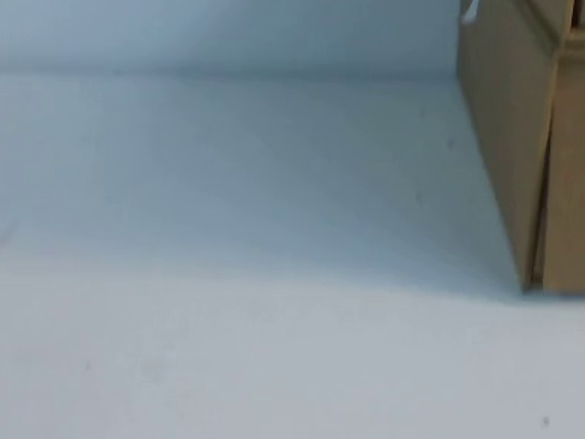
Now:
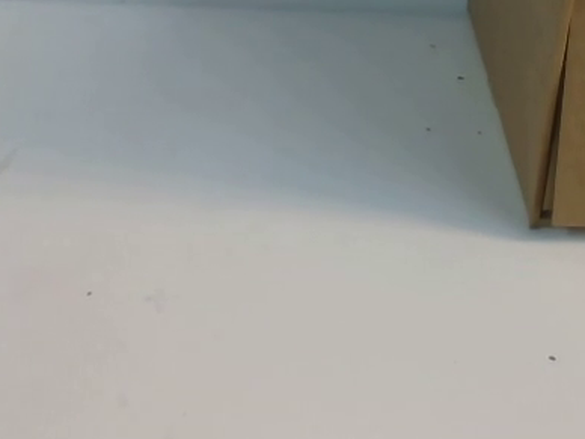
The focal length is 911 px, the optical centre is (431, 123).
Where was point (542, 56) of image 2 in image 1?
[529, 131]
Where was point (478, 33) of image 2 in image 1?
[468, 99]
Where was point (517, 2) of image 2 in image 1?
[505, 75]
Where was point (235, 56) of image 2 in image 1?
[233, 127]
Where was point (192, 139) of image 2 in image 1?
[193, 213]
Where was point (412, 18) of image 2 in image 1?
[403, 84]
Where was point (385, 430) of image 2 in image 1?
out of view
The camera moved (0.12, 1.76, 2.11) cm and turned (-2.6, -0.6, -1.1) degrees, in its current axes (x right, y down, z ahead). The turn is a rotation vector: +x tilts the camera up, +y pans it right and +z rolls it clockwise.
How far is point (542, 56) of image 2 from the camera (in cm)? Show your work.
Match in image 1: (529, 131)
Lens distortion: small
With the camera's turn undone = (529, 131) rotated by (2.6, 0.6, 1.1) degrees = (539, 92)
Disparity in y = 92 - 56 = 36 px
Pixels from centre = 92 - 123 = -31 px
Depth = (focal length · move down - pixels from centre · move ahead) / disparity = (911 · 1.76 - (-31) · 2.11) / 36 = (1603.36 - (-65.41)) / 36 = 1668.77 / 36 = 46.4 cm
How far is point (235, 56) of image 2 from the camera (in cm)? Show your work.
Match in image 1: (233, 127)
Lens distortion: small
With the camera's turn undone = (233, 127) rotated by (2.6, 0.6, 1.1) degrees = (243, 82)
Disparity in y = 82 - 56 = 26 px
Pixels from centre = 82 - 123 = -41 px
Depth = (focal length · move down - pixels from centre · move ahead) / disparity = (911 · 1.76 - (-41) · 2.11) / 26 = (1603.36 - (-86.51)) / 26 = 1689.87 / 26 = 65.0 cm
